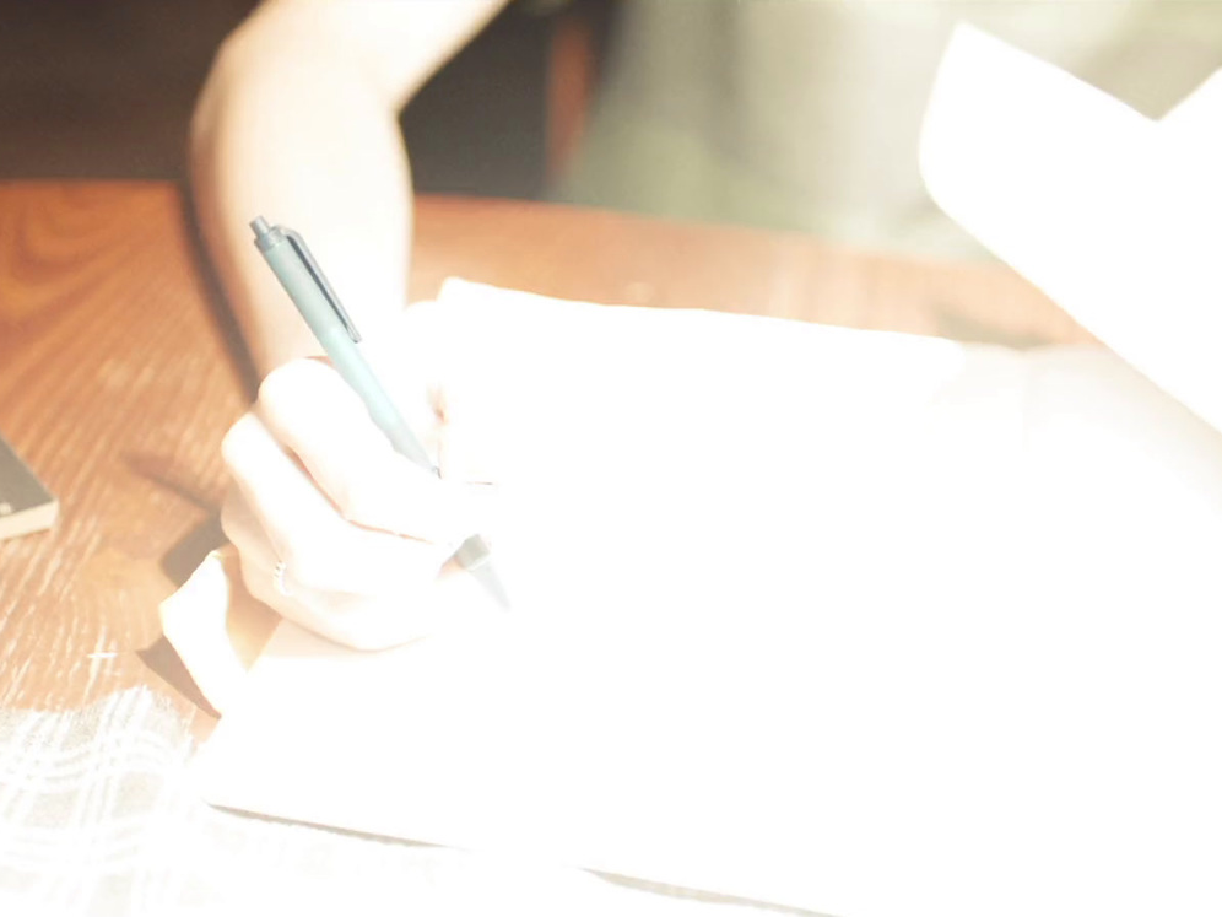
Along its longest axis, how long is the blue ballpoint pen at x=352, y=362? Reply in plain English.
138 mm.
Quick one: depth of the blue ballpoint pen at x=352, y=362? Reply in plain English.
Close to 629 mm.
